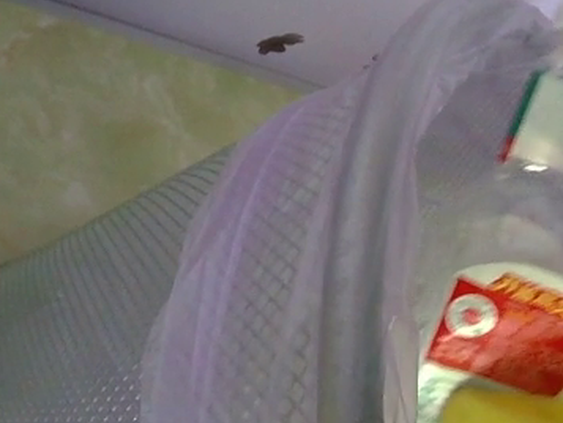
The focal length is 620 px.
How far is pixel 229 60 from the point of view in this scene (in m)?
0.523

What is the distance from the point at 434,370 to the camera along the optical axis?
173mm

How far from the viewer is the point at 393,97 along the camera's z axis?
0.115 metres

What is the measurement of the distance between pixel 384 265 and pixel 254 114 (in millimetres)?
445

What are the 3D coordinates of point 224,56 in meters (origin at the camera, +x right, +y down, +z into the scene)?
(-0.045, -0.126, 0.523)

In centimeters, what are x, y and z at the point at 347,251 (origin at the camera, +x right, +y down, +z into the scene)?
(1.1, 0.7, 9.9)

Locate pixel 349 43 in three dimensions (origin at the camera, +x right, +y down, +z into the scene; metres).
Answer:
(0.062, -0.151, 0.566)

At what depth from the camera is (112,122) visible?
420 mm

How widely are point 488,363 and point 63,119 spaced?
308mm

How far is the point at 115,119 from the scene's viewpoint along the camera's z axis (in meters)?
0.423

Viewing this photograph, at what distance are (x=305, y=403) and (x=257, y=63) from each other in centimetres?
49.0

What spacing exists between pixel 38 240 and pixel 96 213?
42 mm

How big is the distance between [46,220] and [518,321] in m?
0.282

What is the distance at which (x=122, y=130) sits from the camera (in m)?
0.424

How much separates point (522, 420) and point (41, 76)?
0.340 m

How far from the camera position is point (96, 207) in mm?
393

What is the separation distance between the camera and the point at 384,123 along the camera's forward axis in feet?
0.363

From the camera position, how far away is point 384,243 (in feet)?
0.322
